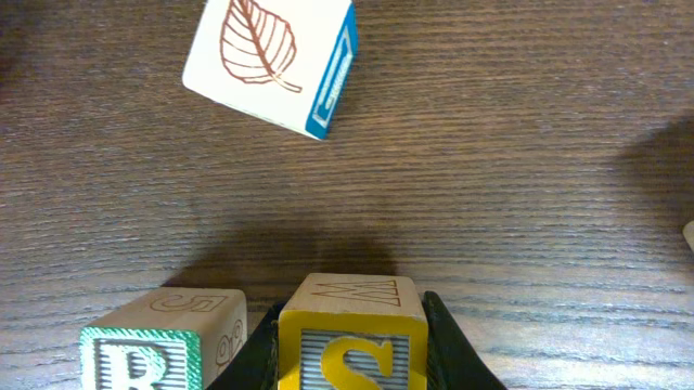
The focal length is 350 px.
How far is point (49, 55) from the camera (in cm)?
11.4
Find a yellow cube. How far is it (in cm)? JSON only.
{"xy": [352, 319], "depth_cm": 7.5}
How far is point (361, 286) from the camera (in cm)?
9.3
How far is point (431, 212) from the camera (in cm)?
10.7
